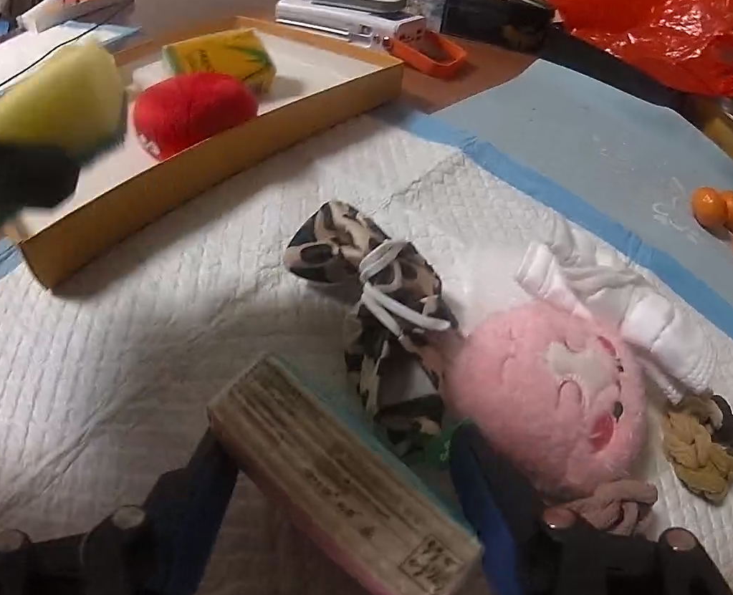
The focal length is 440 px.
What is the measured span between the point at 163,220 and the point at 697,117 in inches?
20.18

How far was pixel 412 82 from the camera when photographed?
349 millimetres

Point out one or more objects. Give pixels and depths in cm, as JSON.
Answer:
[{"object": "pink plush", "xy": [557, 399], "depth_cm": 11.7}]

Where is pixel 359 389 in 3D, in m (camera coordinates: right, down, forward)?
(-0.002, 0.031, 0.148)

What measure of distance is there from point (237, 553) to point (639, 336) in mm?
152

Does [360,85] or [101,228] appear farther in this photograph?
[360,85]

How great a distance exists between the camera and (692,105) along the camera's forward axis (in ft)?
1.143

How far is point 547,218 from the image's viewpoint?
0.798 ft

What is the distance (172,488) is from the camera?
0.259 feet

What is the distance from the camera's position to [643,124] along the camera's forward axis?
36.9 cm

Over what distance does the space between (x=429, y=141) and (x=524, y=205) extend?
0.076m

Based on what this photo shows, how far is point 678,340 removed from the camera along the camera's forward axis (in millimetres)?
129

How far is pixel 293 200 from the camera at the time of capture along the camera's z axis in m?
0.221

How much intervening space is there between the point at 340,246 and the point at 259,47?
0.218 m

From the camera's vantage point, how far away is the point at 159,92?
0.199 meters

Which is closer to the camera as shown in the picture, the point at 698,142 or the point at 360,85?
the point at 360,85

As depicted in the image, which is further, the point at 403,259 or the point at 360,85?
the point at 360,85

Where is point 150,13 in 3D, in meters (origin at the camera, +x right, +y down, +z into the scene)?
(-0.463, -0.635, 0.739)
